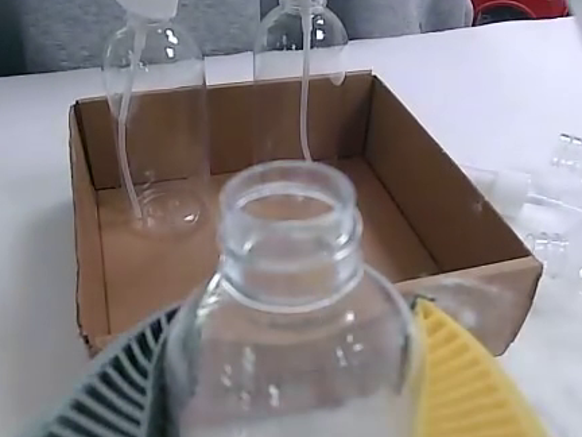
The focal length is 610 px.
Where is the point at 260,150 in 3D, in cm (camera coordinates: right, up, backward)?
(-1.5, 3.4, -30.4)

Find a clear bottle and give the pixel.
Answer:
(288, 371)

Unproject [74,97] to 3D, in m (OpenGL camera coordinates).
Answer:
(-0.143, 0.080, -0.399)

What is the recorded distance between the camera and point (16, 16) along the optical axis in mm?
410

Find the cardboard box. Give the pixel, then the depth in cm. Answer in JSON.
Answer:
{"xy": [189, 260], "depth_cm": 28.1}

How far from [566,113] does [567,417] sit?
24.1cm

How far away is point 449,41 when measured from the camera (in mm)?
490

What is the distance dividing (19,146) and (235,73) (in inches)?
6.06

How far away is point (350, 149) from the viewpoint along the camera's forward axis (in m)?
0.339

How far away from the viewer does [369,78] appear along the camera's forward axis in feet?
1.043

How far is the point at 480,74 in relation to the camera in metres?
0.446

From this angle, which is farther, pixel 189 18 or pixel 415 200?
pixel 189 18

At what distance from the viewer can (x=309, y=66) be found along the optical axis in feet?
0.881

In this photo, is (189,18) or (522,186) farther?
(189,18)

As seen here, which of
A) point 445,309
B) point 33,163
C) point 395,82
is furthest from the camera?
point 395,82

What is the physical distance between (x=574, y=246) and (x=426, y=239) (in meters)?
0.074

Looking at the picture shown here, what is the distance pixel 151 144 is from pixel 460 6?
0.361 metres

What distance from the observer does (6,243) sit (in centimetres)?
28.9

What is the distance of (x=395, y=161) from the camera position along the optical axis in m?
0.310
